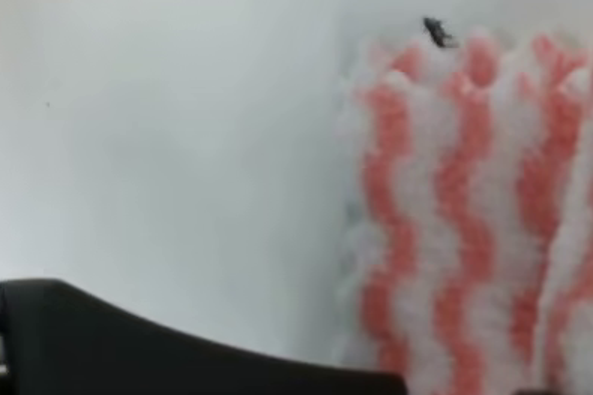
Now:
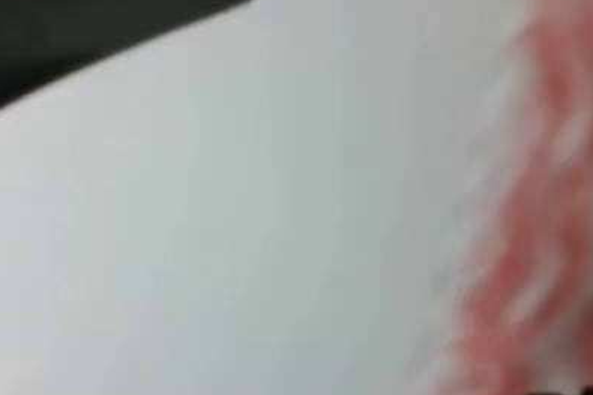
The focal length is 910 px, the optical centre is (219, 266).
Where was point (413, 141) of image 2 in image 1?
[289, 351]
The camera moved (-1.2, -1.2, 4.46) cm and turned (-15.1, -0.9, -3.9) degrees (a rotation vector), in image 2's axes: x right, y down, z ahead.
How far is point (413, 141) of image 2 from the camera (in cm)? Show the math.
Same point in image 1: (289, 351)
Lens distortion: small
With the camera's turn undone = (289, 351) rotated by (15.1, 0.9, 3.9) degrees = (306, 115)
Shift in x = 306 - 413 = -107 px
Pixels from centre = 306 - 219 = 87 px
Depth = (focal length * move right - pixels from centre * move ahead) / shift = (910 * (-1.2) - 87 * 4.46) / (-107) = (-1092 - 388.02) / (-107) = -1480.02 / (-107) = 13.8 cm
